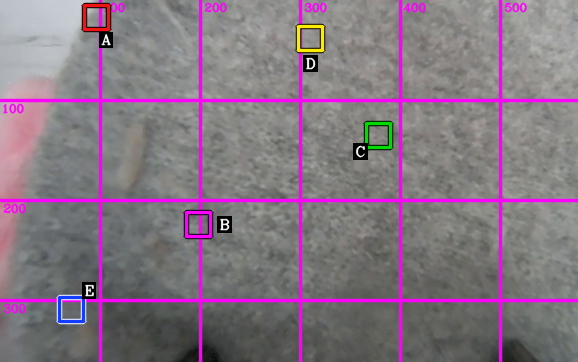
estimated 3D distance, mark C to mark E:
9.2 cm.
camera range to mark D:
11.0 cm.
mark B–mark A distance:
6.4 cm.
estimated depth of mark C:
10.3 cm.
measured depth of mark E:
10.2 cm.
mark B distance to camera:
10.4 cm.
